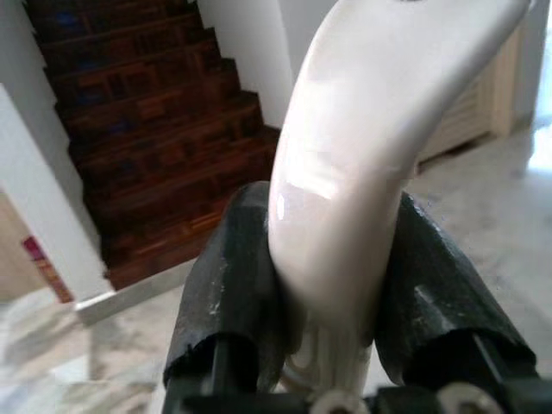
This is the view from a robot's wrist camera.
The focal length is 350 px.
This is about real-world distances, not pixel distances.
Give an estimate of the distance between pixel [353, 385] and pixel [511, 395]. Tell me briefly.
About 3.8 cm.
how far is pixel [138, 398] from pixel [47, 172] in real life
Tell me briefly.
Best guess: 70.2 cm.
Which lies at the greater depth: pixel [511, 395] or pixel [47, 172]? Tell me briefly.
Pixel [47, 172], I'd say.
What's the 3D distance pixel [517, 15] to pixel [356, 341]? Answer in a sentence.
I'd say 7.5 cm.
what depth is pixel [356, 341] at
Tell me briefly.
Approximately 6.6 cm.
Estimate how far from the lens pixel [293, 288] is. Tell me briefly.
Roughly 6.2 cm.
Which of pixel [517, 15] and pixel [138, 398] is the camera farther from? Answer in a sentence.
Pixel [138, 398] sits farther back.
